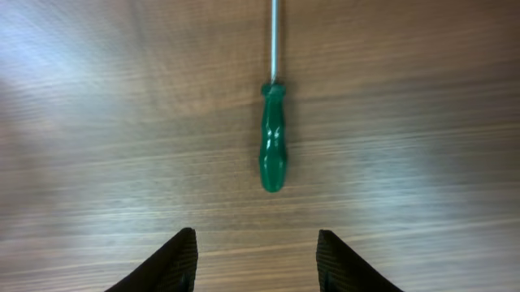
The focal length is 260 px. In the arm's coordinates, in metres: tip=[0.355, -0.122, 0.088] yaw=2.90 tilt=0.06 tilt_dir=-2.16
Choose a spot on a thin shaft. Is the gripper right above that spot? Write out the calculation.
Thin shaft: at (273, 65)
Going straight down, the gripper lands at: (255, 144)
Offset right in the image: about 0.011 m
Offset up in the image: about 0.054 m
Image right, in the arm's axes = (cos(yaw), sin(yaw)) = (cos(2.90), sin(2.90)) = (-0.971, 0.239)
Image up, in the arm's axes = (-sin(yaw), cos(yaw)) = (-0.239, -0.971)
Move = offset right * image right + offset up * image up = 0.011 * (-0.971, 0.239) + 0.054 * (-0.239, -0.971) = (-0.024, -0.050) m
Target = tip + move = (0.355, -0.122) + (-0.024, -0.050) = (0.331, -0.172) m
Distance to move = sqrt((-0.024)^2 + (-0.050)^2) = 0.055 m
Lined up (within 0.02 m)? 0.055 >= 0.02, so no
